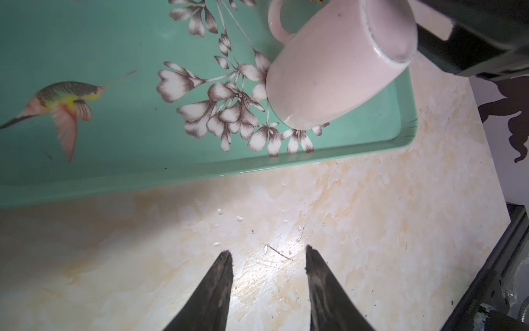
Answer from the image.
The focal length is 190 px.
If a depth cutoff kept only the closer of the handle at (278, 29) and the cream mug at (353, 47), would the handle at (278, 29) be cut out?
Yes.
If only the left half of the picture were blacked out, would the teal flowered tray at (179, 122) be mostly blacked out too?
Yes.
